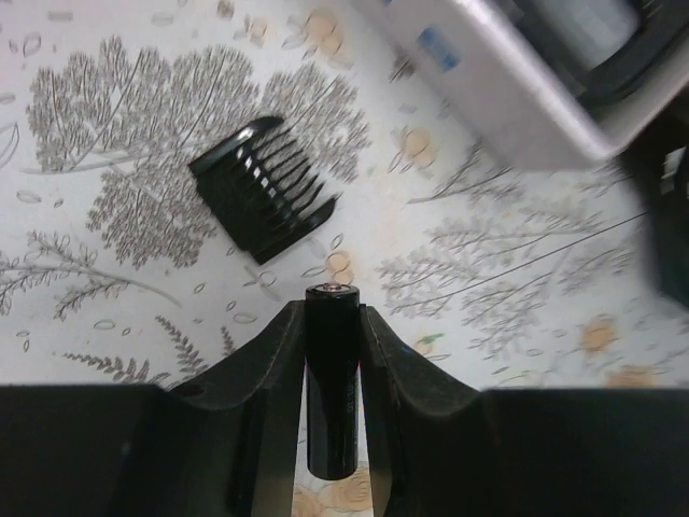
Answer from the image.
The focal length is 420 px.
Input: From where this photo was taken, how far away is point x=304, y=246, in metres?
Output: 0.183 m
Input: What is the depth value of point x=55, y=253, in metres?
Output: 0.172 m
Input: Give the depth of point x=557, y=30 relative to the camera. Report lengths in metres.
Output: 0.126 m
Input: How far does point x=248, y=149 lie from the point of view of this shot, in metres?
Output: 0.166 m
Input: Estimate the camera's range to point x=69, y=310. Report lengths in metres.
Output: 0.178 m
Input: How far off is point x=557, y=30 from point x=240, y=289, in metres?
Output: 0.147 m
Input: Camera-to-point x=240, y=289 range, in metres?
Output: 0.184 m
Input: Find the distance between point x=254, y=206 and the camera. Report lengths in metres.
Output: 0.169 m
